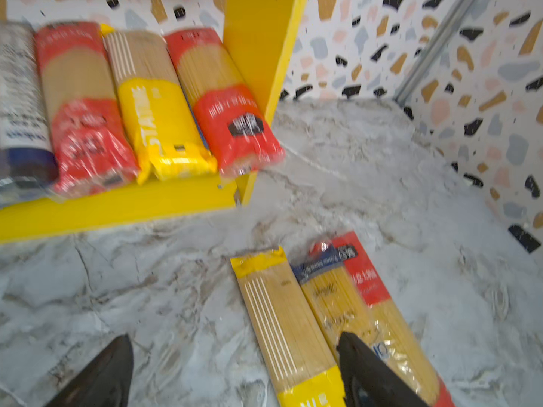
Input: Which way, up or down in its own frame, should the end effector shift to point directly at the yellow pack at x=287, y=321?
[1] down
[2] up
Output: 1
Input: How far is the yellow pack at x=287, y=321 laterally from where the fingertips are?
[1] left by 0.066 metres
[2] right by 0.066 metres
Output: 2
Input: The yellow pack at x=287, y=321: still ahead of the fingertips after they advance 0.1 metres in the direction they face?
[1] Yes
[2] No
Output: 1
